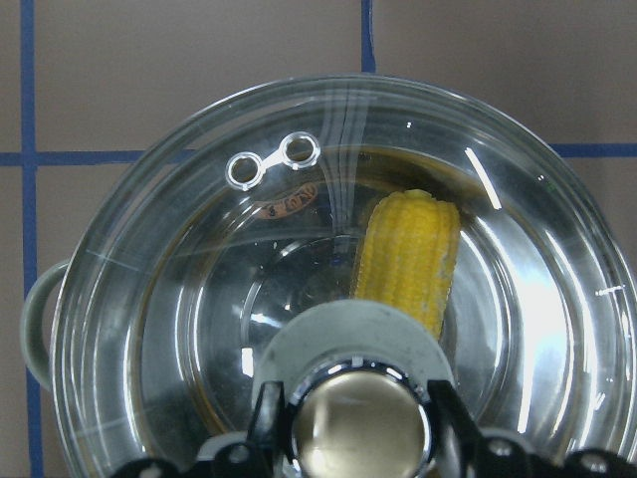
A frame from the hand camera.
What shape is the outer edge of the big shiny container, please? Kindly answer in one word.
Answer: Round
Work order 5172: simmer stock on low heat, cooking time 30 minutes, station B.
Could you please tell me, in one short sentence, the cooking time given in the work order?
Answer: The cooking time is 30 minutes.
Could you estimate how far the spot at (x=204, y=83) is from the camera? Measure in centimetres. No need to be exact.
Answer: about 33cm
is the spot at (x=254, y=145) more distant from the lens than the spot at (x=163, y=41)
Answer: nope
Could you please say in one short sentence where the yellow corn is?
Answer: The yellow corn is inside the metal pot, under the clear lid.
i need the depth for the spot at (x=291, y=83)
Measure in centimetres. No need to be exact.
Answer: about 20cm
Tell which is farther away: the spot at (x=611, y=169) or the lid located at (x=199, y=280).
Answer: the spot at (x=611, y=169)
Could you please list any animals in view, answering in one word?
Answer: None
